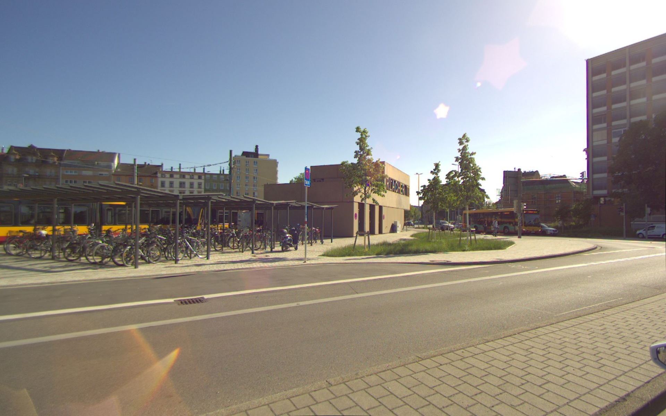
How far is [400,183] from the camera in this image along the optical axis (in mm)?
44690

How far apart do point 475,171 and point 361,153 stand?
673 cm

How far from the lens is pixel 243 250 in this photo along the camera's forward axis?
16.5 meters

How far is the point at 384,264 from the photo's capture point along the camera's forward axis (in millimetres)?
10896

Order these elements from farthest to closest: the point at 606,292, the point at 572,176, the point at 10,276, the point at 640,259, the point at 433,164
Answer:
the point at 572,176 > the point at 433,164 > the point at 640,259 > the point at 10,276 > the point at 606,292

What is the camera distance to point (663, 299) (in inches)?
218

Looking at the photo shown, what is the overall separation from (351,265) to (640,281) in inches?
279

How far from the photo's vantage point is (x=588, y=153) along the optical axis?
3101 inches

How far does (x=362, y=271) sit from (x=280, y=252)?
6.97 m

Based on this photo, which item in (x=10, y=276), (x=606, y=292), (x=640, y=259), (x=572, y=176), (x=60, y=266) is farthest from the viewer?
(x=572, y=176)

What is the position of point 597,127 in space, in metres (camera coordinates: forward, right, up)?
(77.54, 59.46, 18.07)

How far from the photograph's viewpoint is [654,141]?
157 feet

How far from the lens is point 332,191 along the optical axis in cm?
2926

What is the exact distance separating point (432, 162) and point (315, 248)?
11957 millimetres

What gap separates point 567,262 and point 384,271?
6678 mm

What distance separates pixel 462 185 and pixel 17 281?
18.5 m

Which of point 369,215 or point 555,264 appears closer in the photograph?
point 555,264

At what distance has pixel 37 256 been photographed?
12.7 m

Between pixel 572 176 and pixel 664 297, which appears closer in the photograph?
pixel 664 297

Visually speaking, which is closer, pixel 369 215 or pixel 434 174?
pixel 434 174

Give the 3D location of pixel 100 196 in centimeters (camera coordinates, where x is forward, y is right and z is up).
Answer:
(1367, -943, 54)

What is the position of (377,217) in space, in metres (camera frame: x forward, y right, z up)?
(36.23, 4.50, -0.74)

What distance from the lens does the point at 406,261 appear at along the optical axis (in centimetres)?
1131
